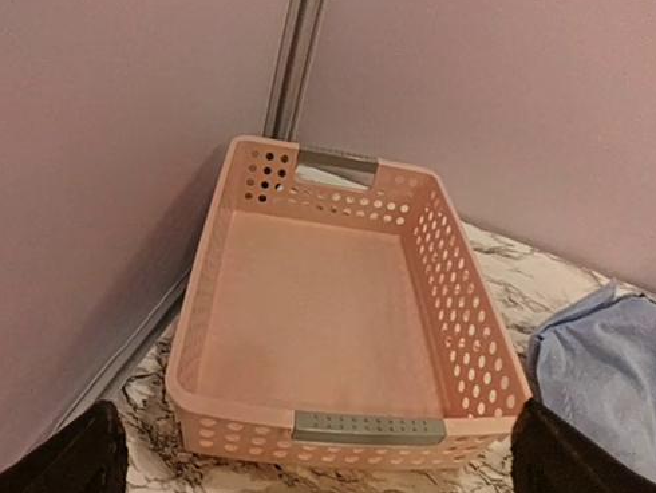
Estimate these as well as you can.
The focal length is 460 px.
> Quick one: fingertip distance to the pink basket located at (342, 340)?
Distance is 10.6 inches.
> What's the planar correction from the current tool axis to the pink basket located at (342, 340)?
Go 0.8 inches to the right and 6.5 inches down.
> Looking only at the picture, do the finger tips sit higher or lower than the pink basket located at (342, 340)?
The finger tips are lower in the picture.
